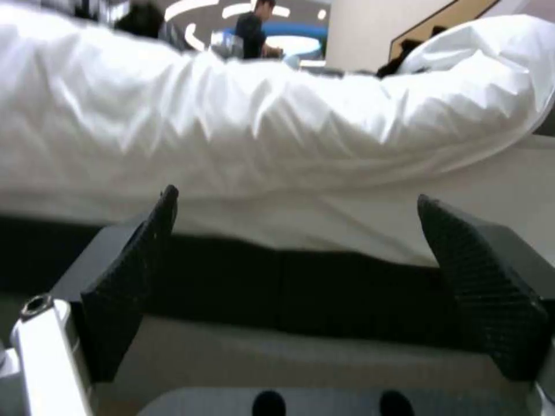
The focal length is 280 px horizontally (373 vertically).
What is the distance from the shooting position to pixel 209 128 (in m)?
0.404

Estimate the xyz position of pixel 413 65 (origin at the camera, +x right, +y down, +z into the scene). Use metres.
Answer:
(0.343, -0.271, 0.703)

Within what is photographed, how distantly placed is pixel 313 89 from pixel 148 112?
9.51 inches

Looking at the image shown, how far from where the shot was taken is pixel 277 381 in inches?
18.78

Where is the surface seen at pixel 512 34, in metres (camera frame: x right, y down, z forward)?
(0.458, -0.255, 0.540)

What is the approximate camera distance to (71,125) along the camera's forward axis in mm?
394

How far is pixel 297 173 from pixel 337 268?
0.158 m

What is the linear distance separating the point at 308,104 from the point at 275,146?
6.8cm

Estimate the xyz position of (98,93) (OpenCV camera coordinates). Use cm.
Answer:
(-25.6, -12.4, 40.0)

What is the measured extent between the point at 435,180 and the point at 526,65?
24.5cm

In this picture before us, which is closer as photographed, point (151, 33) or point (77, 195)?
point (77, 195)

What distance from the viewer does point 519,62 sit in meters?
0.498

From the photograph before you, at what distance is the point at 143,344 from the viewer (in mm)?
484

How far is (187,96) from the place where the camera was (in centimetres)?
41.3

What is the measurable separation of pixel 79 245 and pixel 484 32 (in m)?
0.823

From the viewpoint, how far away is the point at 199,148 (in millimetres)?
403

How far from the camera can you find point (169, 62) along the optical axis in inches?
16.88

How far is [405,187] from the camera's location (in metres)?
0.454

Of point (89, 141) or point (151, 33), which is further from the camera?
point (151, 33)

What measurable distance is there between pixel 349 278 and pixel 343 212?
4.14 inches
